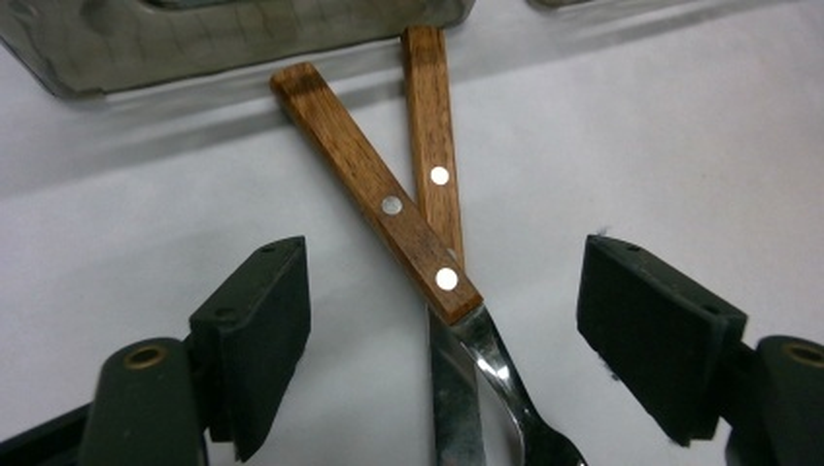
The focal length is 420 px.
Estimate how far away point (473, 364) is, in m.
0.124
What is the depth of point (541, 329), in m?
0.142
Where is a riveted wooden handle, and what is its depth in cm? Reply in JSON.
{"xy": [309, 101], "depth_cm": 13.5}
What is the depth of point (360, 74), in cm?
15.6
